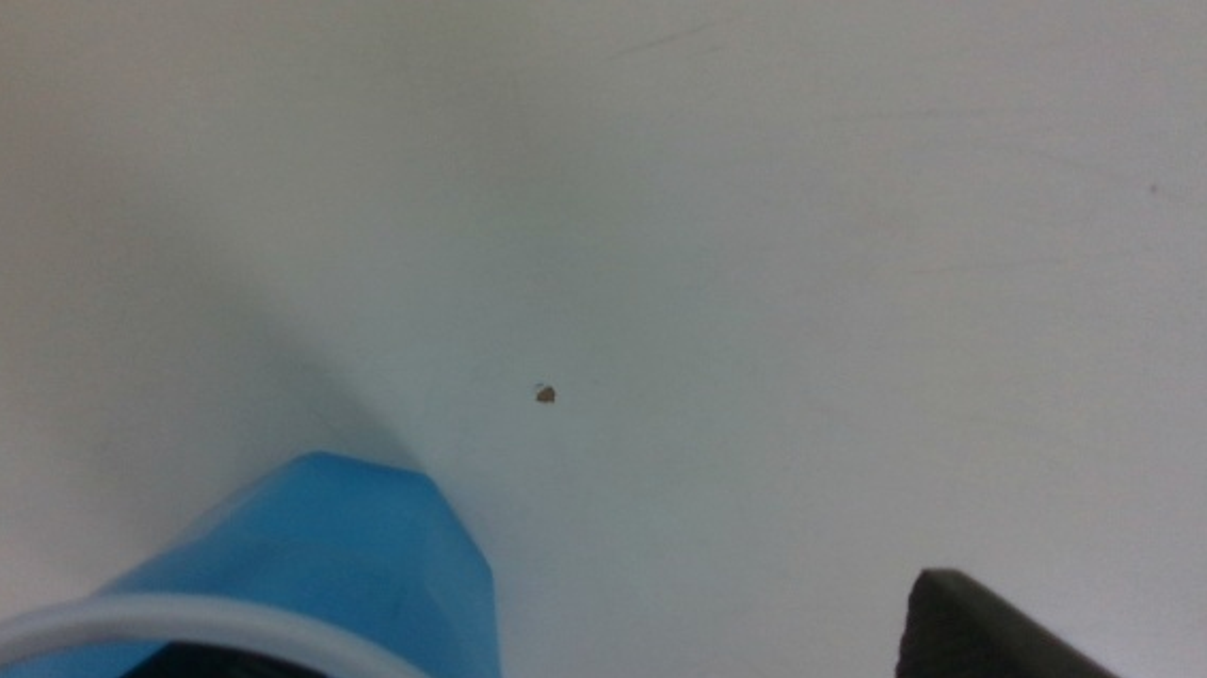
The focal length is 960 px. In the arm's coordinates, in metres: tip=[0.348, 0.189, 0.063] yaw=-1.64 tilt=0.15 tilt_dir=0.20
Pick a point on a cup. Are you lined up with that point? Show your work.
Cup: pixel (338, 574)
Where the gripper would land: (611, 509)
Error right in the picture ≈ -0.041 m
Error up in the picture ≈ -0.003 m
Picture right, in the arm's axes = (cos(yaw), sin(yaw)) = (cos(-1.64), sin(-1.64)) = (-0.069, -0.998)
Picture up, in the arm's axes = (-sin(yaw), cos(yaw)) = (0.998, -0.069)
Move = error right × picture right + error up × picture up = -0.041 × (-0.069, -0.998) + (-0.003) × (0.998, -0.069) = (0.000, 0.041) m
Target = tip + move = (0.348, 0.189) + (0.000, 0.041) = (0.348, 0.230) m
Distance to move = √(0.000² + 0.041²) = 0.041 m
Lined up (within 0.02 m)? 0.041 ≥ 0.02, so no
